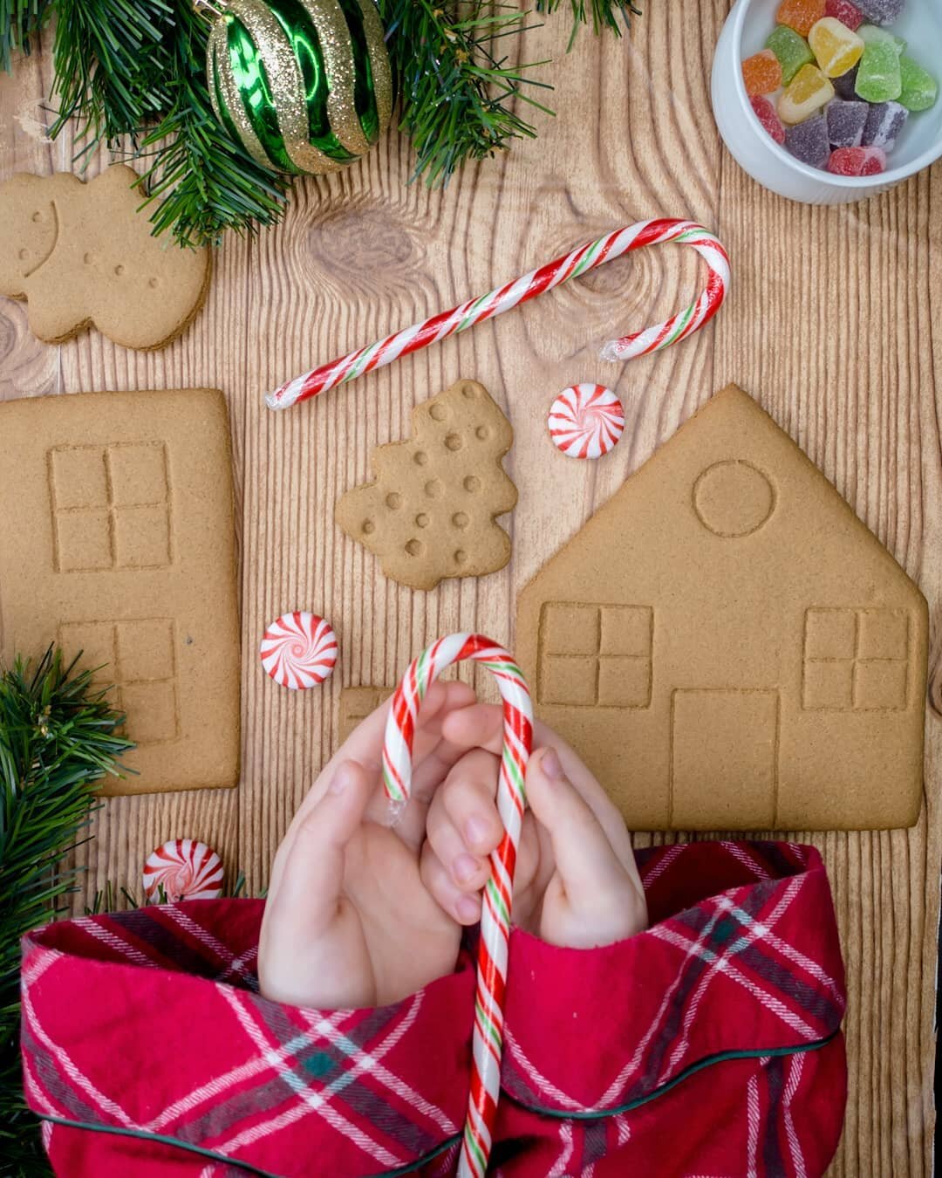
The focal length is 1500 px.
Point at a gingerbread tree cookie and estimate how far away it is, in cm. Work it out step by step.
Pixel: (437, 494)
Endpoints: (397, 578), (487, 390)
Size in the image = √((487 − 397)² + (578 − 390)²) = 208 px
Physical size ≈ 6.5 cm
Depth = focal length × physical size ÷ size in the image = 1500 × 6.5 ÷ 208 = 46.9 cm
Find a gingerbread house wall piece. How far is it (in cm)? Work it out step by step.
Pixel: (735, 643)
Endpoints: (625, 484), (858, 827)
Size in the image = √((858 − 625)² + (827 − 484)²) = 415 px
Physical size ≈ 12.9 cm
Depth = focal length × physical size ÷ size in the image = 1500 × 12.9 ÷ 415 = 46.6 cm
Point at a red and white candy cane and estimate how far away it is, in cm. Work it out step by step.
Pixel: (530, 291)
Endpoints: (265, 397), (724, 256)
Size in the image = √((724 − 265)² + (397 − 256)²) = 480 px
Physical size ≈ 15.0 cm
Depth = focal length × physical size ÷ size in the image = 1500 × 15.0 ÷ 480 = 46.9 cm
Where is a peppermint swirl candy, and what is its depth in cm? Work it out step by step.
Pixel: (586, 421)
Endpoints: (556, 447), (615, 396)
Size in the image = √((615 − 556)² + (447 − 396)²) = 78 px
Physical size ≈ 2.4 cm
Depth = focal length × physical size ÷ size in the image = 1500 × 2.4 ÷ 78 = 46.2 cm
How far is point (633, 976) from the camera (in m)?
0.39
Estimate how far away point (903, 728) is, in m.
0.47
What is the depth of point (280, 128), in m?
0.42
